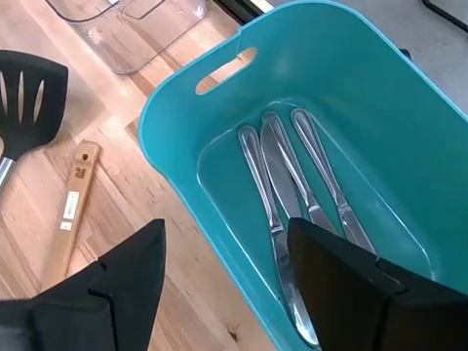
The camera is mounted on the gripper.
(1) You're trying to reach the thin silvery metal utensil at [316, 151]. Move left or right?
Solution: Right
(2) 9.4 centimetres forward along the gripper axis — would that still leave it short of the thin silvery metal utensil at [316, 151]?
Solution: Yes
